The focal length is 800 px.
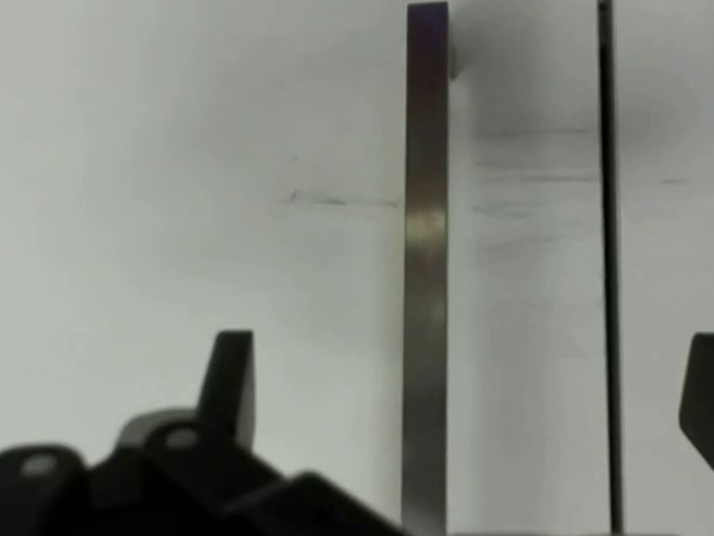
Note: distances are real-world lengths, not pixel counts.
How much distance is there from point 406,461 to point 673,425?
0.080 meters

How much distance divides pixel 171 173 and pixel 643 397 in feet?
0.553

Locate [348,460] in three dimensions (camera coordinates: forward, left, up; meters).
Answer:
(0.246, 0.003, -0.059)

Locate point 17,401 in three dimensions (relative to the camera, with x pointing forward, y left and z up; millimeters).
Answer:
(268, 116, -46)

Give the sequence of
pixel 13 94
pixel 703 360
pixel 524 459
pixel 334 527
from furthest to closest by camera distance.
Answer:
1. pixel 13 94
2. pixel 524 459
3. pixel 703 360
4. pixel 334 527

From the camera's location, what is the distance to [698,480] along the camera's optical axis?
23.0 centimetres

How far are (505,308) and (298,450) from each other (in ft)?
0.256

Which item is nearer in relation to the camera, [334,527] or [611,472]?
[334,527]

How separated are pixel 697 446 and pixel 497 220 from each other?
0.109 meters

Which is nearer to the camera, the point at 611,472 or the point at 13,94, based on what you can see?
the point at 611,472

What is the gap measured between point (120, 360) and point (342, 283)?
80 millimetres

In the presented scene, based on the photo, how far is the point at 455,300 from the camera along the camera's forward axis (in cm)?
25.0

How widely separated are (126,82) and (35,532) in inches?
8.72

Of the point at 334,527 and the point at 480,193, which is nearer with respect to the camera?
the point at 334,527

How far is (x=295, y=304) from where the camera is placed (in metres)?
0.259

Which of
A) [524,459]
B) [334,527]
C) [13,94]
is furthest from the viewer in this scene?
[13,94]

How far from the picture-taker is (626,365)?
0.240 metres

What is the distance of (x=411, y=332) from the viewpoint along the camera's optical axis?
0.224m

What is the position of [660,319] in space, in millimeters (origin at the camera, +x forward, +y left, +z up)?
(241, -89, -15)

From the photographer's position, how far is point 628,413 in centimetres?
23.7

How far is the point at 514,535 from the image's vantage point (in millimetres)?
233

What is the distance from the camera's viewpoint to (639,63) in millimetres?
256

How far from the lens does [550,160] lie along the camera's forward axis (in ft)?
0.836
